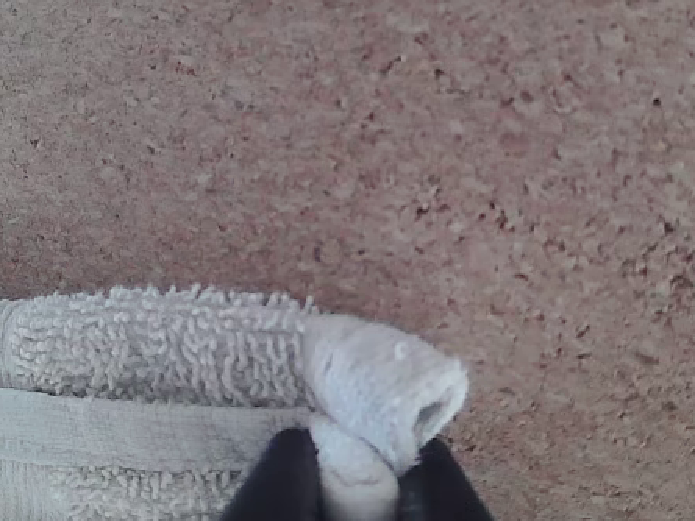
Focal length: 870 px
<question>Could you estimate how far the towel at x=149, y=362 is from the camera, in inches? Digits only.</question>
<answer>4.6</answer>
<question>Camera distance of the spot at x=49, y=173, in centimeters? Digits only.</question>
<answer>11.7</answer>
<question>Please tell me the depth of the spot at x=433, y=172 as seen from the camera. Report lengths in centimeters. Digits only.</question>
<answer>9.2</answer>
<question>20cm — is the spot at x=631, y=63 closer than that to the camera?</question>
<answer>Yes.</answer>
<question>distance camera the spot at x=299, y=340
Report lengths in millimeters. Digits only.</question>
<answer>106</answer>
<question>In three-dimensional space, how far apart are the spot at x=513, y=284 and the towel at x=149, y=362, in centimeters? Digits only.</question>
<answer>5.3</answer>
